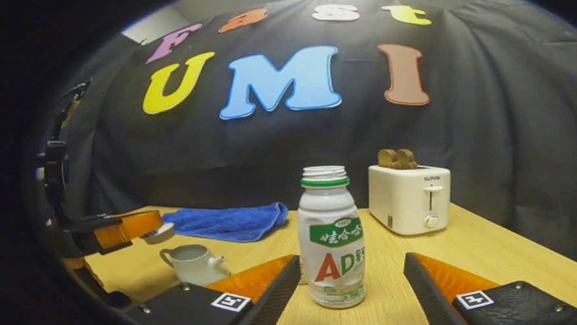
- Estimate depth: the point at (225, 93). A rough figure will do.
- about 24 in
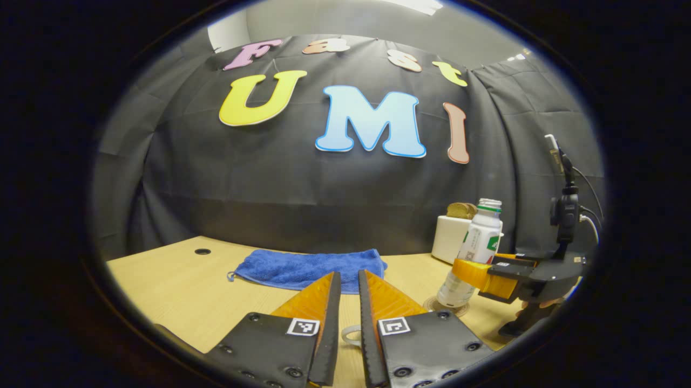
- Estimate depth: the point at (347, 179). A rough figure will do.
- about 24 in
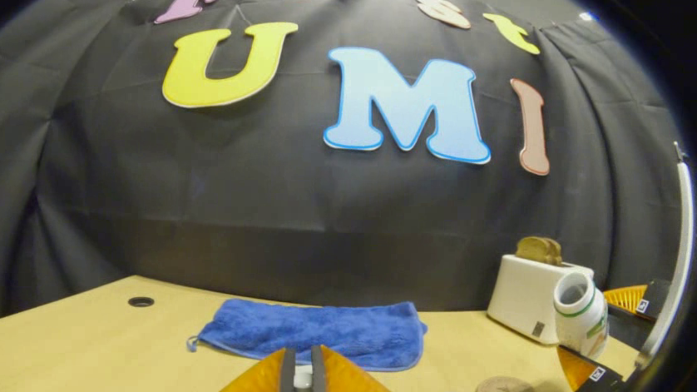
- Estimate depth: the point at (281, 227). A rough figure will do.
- about 24 in
